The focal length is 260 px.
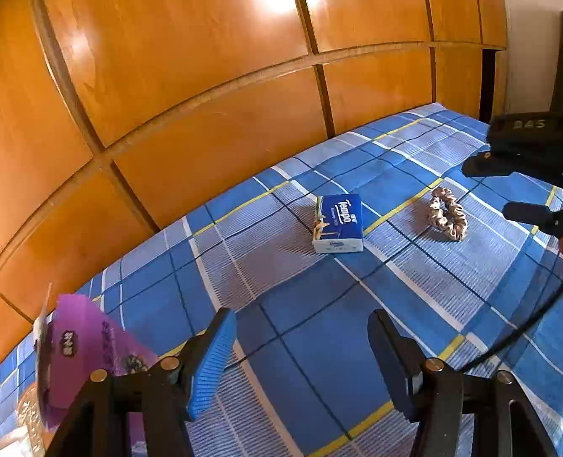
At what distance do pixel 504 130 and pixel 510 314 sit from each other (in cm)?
17.5

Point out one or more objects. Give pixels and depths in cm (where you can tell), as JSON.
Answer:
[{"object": "purple packet", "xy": [80, 348]}, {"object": "blue plaid bed sheet", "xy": [303, 286], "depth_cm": 25.6}, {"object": "blue Tempo tissue pack", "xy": [338, 224], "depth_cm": 27.2}, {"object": "beige satin scrunchie", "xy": [457, 219], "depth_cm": 24.9}]

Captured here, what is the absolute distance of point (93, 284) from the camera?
0.350 metres

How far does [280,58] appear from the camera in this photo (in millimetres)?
364

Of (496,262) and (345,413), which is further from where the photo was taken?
(496,262)

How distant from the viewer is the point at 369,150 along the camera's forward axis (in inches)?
16.01

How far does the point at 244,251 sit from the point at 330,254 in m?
0.104

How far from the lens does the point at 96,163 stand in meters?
0.308

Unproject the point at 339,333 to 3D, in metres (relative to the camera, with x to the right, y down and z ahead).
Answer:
(0.050, 0.093, 0.211)

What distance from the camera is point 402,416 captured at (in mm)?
140

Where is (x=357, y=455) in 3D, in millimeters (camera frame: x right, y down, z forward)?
(53, 166, 128)

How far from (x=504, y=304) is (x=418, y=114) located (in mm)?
464

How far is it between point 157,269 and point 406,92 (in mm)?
646

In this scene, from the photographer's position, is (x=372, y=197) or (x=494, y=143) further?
(x=372, y=197)

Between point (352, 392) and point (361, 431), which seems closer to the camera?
point (361, 431)

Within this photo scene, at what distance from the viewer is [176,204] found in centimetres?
41.8

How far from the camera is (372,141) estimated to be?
42.8 centimetres

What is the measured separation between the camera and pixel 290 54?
0.366 meters
